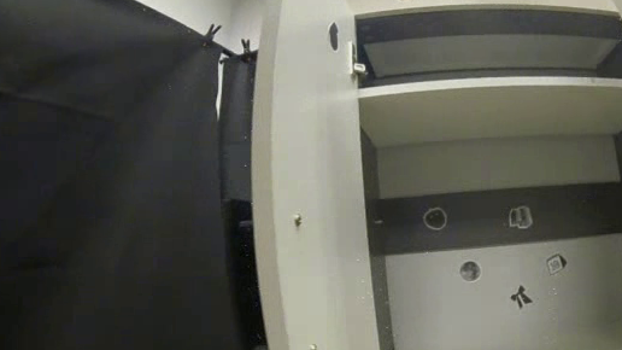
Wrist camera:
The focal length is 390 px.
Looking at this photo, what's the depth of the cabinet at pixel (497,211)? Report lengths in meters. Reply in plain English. The camera sees the cabinet at pixel (497,211) at a depth of 0.636 meters.
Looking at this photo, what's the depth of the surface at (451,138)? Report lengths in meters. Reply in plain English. The camera sees the surface at (451,138) at a depth of 0.666 meters.
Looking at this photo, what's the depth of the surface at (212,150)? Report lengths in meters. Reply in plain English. The camera sees the surface at (212,150) at a depth of 1.171 meters.
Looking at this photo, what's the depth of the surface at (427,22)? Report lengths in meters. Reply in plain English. The camera sees the surface at (427,22) at a depth of 0.538 meters.
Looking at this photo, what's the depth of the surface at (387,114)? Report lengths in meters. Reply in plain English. The camera sees the surface at (387,114) at a depth of 0.555 meters.
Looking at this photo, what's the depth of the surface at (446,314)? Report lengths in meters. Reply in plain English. The camera sees the surface at (446,314) at a depth of 0.615 meters.
